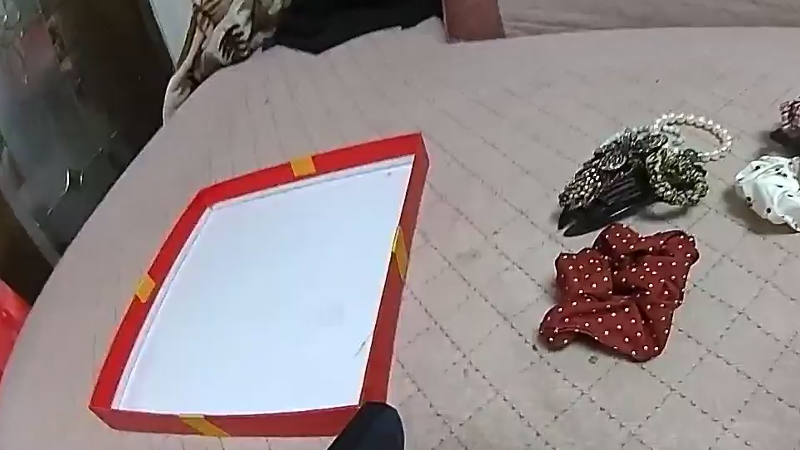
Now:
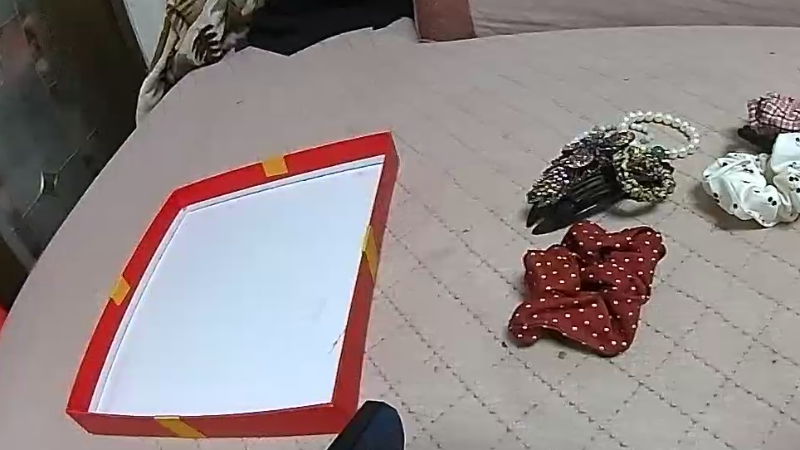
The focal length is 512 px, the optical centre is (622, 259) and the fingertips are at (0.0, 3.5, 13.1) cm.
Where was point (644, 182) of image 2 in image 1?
[676, 185]
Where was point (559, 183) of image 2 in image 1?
[591, 186]
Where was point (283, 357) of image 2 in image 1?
[310, 357]
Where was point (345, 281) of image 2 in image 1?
[374, 282]
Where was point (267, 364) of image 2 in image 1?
[293, 365]
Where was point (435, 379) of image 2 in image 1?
[464, 382]
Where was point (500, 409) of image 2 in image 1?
[529, 414]
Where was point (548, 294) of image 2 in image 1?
[580, 297]
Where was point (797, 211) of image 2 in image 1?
out of view
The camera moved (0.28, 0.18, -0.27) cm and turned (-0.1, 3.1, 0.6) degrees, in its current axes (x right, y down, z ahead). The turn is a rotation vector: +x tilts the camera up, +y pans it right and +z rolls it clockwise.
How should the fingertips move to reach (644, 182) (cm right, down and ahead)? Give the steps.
Same point in image 1: (676, 185)
Lens distortion: small
Corrected for the turn = (676, 185) rotated by (0.1, -3.1, -0.6) degrees = (647, 184)
Parallax in x = 647 - 644 = 3 px, too small to triangulate
Depth ≈ 35.8 cm
Right of the camera = (x - centre x) × depth / focal length = (644 - 622) × 35.8 / 512 = 1.5 cm
Down from the camera = (y - centre y) × depth / focal length = (182 - 259) × 35.8 / 512 = -5.4 cm
From the fingertips = (right, down, depth) - fingertips = (1.5, -5.4, 35.8) - (0.0, 3.5, 13.1) = (1.5, -8.9, 22.7) cm
If I closed now, would that point be between the fingertips? no
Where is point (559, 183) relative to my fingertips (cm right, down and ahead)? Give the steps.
Same point in image 1: (591, 186)
Lens distortion: small
Corrected for the turn = (591, 186) rotated by (0.1, -3.1, -0.6) degrees = (562, 185)
Parallax in x = 562 - 559 = 3 px, too small to triangulate
Depth ≈ 34.7 cm
Right of the camera = (x - centre x) × depth / focal length = (559 - 622) × 34.7 / 512 = -4.3 cm
Down from the camera = (y - centre y) × depth / focal length = (183 - 259) × 34.7 / 512 = -5.2 cm
From the fingertips = (right, down, depth) - fingertips = (-4.3, -5.2, 34.7) - (0.0, 3.5, 13.1) = (-4.3, -8.7, 21.6) cm
If I closed now, would that point be between the fingertips? no
